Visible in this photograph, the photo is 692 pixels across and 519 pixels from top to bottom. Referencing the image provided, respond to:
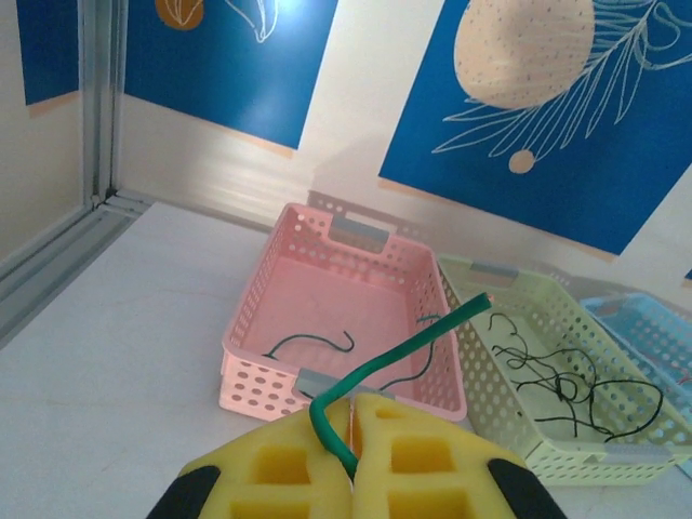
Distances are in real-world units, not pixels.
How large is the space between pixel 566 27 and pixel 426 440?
1.984 feet

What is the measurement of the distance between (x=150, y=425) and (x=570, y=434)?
44.2cm

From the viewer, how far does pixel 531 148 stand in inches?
23.52

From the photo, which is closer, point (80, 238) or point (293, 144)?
point (80, 238)

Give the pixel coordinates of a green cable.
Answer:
(402,351)

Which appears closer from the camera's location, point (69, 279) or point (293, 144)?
point (69, 279)

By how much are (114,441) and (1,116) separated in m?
0.346

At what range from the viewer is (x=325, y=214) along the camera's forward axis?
0.567m

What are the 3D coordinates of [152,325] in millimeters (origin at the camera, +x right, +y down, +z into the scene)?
(-195, 68, 427)

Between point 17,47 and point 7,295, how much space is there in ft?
0.812

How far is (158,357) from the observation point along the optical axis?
0.397 m

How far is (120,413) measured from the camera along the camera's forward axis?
34.2cm

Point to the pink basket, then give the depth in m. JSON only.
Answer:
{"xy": [260, 380], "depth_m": 0.334}

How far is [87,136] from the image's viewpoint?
57.5cm

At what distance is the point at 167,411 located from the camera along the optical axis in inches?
14.03

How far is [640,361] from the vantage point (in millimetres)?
521

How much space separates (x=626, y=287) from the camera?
709mm

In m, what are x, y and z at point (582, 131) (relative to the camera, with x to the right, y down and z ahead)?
(0.325, -0.176, 0.582)

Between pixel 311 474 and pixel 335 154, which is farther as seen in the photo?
pixel 335 154
